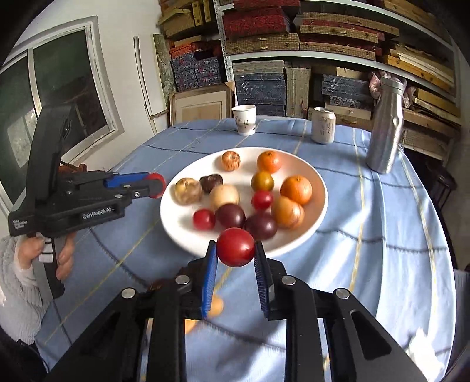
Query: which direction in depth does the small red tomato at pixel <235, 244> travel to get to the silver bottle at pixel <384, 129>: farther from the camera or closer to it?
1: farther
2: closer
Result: 1: farther
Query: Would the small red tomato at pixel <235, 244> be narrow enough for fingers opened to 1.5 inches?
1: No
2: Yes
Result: 2: Yes
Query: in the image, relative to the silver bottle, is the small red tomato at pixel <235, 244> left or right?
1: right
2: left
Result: 2: left
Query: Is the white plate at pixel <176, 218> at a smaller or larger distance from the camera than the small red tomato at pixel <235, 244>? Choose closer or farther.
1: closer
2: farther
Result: 2: farther
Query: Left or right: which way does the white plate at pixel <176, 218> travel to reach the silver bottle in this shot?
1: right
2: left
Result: 1: right
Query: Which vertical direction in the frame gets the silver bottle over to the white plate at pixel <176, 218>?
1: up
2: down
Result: 2: down
